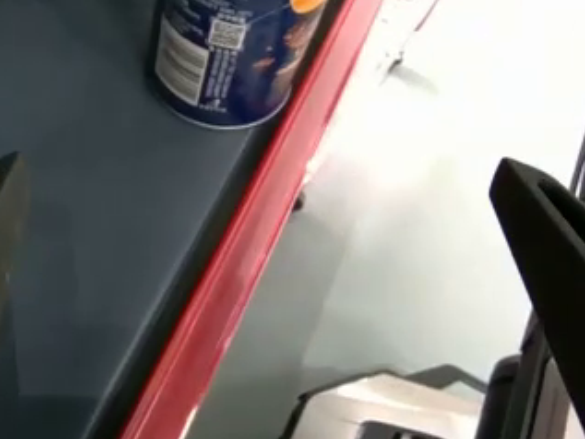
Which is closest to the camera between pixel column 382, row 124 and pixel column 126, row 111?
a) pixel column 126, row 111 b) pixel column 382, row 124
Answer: a
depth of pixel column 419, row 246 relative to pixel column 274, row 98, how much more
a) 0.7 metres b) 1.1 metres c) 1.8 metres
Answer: b
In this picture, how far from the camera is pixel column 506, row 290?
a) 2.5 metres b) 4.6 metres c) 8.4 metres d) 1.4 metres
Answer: d
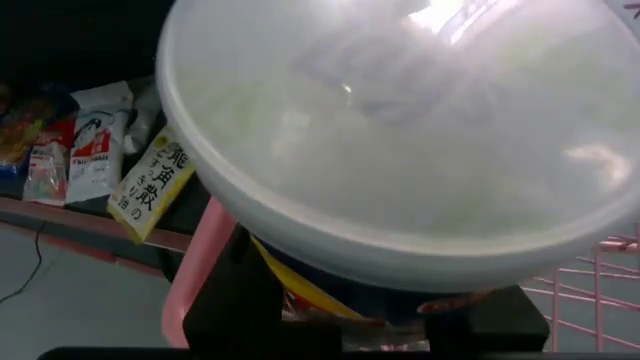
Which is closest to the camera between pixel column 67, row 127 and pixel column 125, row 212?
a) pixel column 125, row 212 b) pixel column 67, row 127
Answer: a
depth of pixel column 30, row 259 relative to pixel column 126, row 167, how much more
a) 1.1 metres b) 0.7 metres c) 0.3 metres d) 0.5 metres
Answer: b
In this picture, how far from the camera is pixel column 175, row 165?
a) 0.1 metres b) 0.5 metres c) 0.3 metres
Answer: b
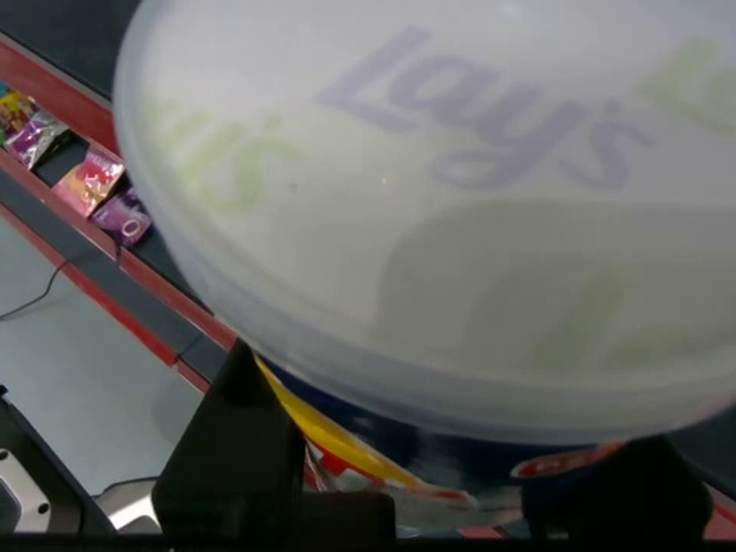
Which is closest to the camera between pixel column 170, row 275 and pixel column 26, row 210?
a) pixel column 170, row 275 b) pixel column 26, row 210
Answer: a
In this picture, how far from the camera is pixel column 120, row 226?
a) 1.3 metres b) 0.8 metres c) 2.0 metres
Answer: b
